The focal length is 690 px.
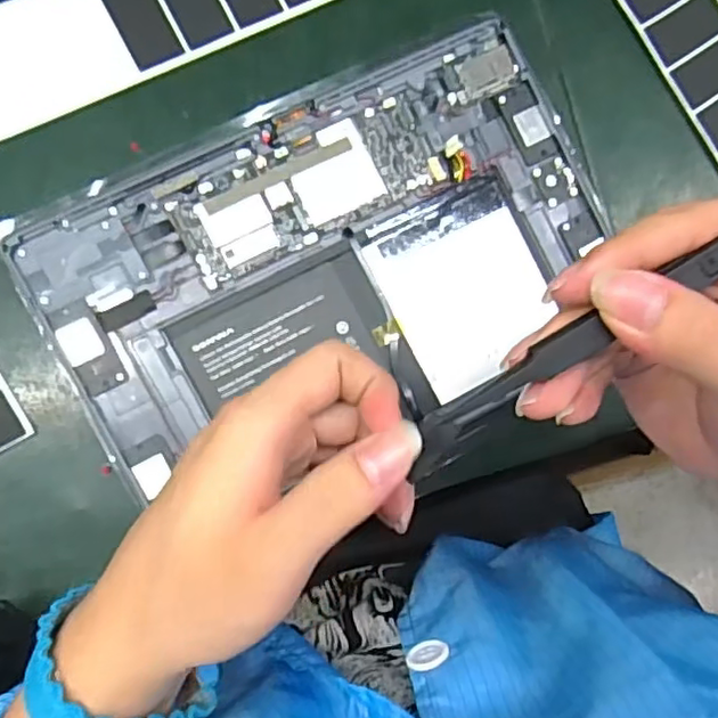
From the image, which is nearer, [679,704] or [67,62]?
[679,704]

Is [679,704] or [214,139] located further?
[214,139]

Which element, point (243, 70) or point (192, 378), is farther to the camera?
point (243, 70)

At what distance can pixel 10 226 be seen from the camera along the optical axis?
0.315m

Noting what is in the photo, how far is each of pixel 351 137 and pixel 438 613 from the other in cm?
23.6

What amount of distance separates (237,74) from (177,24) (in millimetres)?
36

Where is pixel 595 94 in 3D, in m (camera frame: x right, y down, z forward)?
(0.127, -0.141, 0.375)

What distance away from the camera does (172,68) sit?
356 millimetres

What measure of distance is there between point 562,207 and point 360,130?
0.343 feet

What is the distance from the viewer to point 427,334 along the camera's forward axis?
330mm

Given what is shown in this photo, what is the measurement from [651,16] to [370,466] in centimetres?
32.0

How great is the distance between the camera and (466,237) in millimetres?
334

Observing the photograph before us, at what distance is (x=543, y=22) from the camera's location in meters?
0.377

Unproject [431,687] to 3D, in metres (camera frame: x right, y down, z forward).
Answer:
(0.031, 0.140, 0.286)

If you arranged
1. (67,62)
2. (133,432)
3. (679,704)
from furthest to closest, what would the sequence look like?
(67,62) > (133,432) > (679,704)

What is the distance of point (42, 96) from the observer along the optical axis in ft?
1.144

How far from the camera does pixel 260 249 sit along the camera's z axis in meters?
0.327

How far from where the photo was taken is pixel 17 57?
348 mm

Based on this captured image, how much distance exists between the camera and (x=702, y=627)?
292 mm

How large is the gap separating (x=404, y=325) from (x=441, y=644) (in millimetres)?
149

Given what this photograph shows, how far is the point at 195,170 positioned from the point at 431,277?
0.386ft

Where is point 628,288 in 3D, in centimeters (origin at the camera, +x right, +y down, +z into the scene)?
(7.5, -1.9, 18.9)

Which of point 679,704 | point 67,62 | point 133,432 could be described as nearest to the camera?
point 679,704
